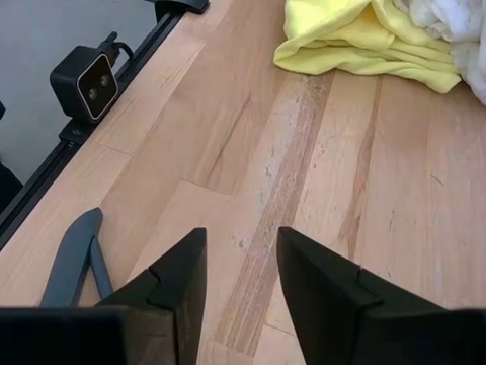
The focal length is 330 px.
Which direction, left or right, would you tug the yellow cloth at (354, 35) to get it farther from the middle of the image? right
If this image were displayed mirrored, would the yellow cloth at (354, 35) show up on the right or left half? left
